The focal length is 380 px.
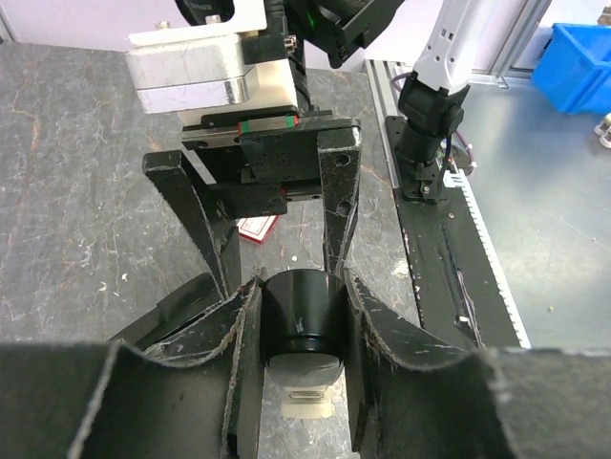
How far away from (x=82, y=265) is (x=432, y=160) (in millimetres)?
517

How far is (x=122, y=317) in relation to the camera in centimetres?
40.7

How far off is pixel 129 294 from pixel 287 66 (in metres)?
0.357

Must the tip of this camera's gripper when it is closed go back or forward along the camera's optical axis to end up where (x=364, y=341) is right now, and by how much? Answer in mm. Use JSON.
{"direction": "back", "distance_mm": 71}

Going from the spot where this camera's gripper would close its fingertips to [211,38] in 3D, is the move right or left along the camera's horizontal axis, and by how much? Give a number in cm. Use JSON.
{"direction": "left", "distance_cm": 3.2}

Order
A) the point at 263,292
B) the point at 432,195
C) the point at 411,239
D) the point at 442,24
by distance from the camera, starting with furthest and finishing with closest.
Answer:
the point at 432,195 → the point at 411,239 → the point at 442,24 → the point at 263,292

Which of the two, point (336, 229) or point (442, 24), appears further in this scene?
point (442, 24)

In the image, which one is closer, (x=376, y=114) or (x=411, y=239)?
(x=411, y=239)

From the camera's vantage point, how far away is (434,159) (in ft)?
1.997

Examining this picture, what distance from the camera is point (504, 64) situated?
2.706 ft

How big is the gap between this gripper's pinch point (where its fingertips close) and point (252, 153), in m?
0.080

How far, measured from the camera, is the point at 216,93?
13.7 centimetres

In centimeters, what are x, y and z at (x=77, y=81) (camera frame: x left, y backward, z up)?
(41.1, -65.2, 26.1)

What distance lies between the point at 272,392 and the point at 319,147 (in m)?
0.121

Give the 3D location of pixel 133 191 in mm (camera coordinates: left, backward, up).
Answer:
(247, -516, 53)

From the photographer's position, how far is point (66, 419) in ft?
0.100

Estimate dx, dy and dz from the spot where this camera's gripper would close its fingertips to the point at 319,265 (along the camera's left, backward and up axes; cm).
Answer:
(-1.2, -32.9, -2.5)

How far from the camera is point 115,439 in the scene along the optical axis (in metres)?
0.030

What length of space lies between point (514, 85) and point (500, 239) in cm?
47.0

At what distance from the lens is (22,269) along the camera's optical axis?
428mm

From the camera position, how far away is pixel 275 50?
139 millimetres

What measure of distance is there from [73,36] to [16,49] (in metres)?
0.101

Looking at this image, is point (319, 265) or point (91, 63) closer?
point (319, 265)

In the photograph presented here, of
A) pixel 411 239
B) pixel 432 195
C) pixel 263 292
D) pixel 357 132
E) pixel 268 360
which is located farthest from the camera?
pixel 432 195

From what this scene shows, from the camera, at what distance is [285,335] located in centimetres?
10.8

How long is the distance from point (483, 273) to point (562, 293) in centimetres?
10.8

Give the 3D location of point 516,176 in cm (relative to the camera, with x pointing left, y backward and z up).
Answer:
(-34.7, -62.9, 9.1)
